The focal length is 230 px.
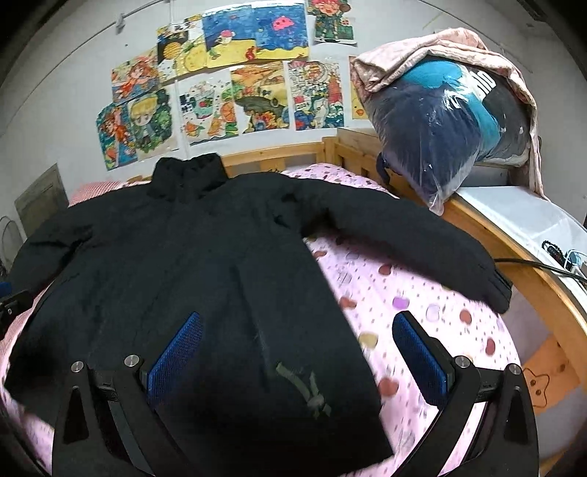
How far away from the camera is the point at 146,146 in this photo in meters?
0.900

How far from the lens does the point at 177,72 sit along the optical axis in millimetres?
727

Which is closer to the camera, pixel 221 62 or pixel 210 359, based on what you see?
pixel 210 359

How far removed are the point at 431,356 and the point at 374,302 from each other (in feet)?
0.506

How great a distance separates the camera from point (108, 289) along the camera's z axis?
0.245 metres

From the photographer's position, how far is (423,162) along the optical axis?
13.54 inches

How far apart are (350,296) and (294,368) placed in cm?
10.8

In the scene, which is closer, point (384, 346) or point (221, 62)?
point (384, 346)

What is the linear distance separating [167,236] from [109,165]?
1.005 m

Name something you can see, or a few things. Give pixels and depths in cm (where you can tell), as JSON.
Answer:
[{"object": "toggle cord", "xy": [311, 392]}, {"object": "bed", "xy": [421, 293], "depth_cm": 21.0}]

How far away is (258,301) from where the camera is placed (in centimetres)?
22.8

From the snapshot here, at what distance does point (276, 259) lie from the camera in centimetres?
30.5

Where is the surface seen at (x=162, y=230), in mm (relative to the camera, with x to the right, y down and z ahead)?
(-296, -36, 443)

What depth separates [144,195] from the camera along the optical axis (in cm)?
48.5

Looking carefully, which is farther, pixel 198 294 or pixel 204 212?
pixel 204 212

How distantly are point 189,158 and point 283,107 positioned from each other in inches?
20.74

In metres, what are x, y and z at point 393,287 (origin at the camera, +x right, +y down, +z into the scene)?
(0.107, 0.045, 0.229)

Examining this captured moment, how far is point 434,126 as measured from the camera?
30.4 centimetres
